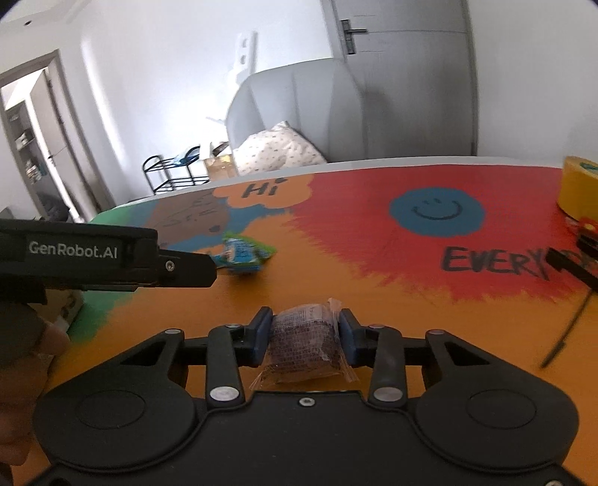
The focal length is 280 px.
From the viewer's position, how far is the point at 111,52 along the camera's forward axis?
1497 millimetres

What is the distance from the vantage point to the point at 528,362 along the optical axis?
0.367 feet

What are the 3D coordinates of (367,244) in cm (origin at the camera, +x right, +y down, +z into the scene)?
(4.9, -0.2, 22.7)

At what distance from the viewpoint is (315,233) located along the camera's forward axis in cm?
25.5

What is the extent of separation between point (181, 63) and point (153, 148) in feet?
2.68

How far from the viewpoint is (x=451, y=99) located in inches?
54.15

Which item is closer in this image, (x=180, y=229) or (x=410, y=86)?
(x=180, y=229)

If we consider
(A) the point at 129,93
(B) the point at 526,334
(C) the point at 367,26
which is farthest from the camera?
(A) the point at 129,93

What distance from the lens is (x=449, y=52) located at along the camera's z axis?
3.902 ft

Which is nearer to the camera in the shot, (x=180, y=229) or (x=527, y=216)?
(x=527, y=216)

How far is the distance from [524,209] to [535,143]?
941 mm

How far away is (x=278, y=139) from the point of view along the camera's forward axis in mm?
812

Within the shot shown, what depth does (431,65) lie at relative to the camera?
50.53 inches

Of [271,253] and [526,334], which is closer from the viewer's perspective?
[526,334]

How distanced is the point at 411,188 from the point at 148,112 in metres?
2.37

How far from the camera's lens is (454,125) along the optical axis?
1469mm

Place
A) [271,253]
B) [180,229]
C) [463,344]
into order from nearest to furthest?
1. [463,344]
2. [271,253]
3. [180,229]

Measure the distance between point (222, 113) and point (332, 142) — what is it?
1.31m

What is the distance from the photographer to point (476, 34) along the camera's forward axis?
1.01 meters

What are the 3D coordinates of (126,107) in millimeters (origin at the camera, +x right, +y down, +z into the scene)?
(-1589, -1223, 1844)

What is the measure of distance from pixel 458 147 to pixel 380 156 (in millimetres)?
541

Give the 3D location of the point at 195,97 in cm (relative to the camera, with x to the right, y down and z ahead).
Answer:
(-82.0, -108.8, 171.3)

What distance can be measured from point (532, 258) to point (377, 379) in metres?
0.19
